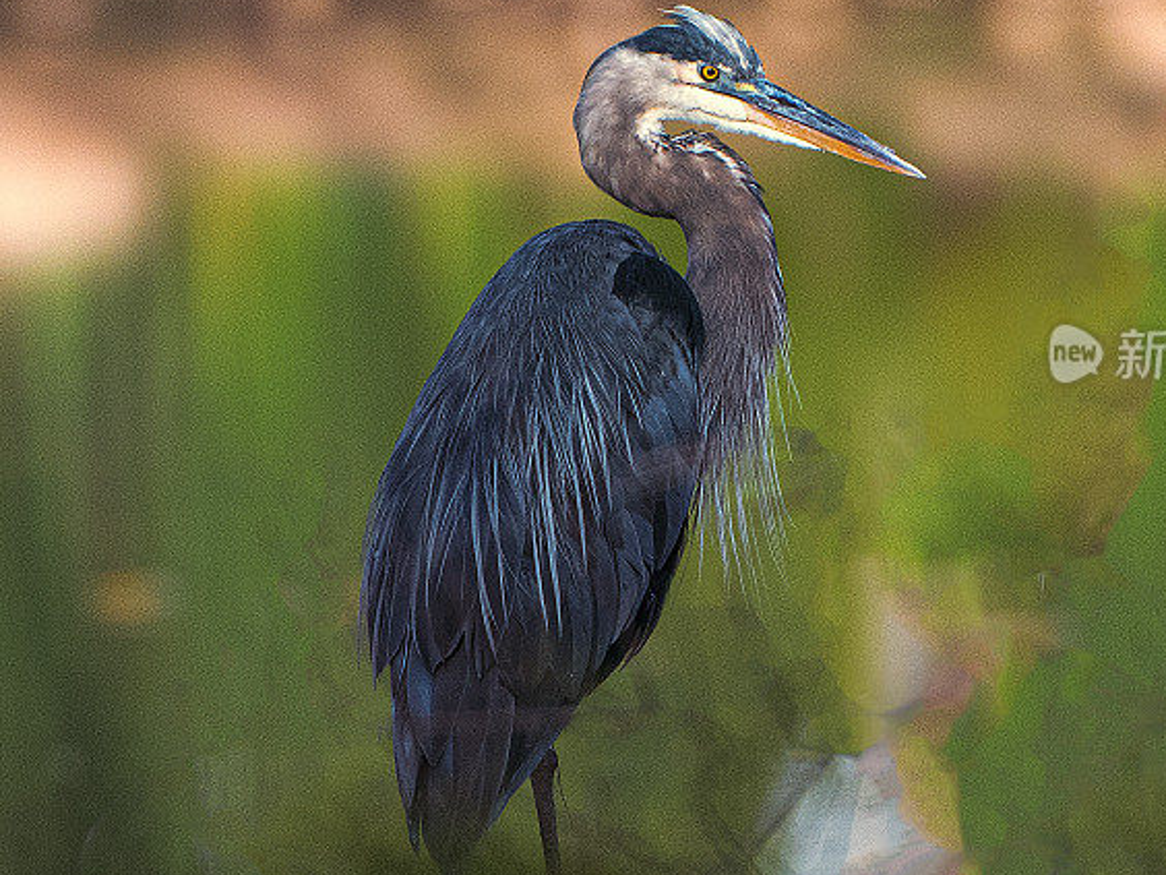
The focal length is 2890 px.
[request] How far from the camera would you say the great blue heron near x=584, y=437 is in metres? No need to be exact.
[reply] 1.9 m
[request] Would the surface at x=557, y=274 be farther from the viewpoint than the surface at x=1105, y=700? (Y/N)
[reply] Y
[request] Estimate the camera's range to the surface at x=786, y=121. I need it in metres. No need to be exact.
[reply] 1.9 m
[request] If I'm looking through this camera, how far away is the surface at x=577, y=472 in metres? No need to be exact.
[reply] 1.9 m
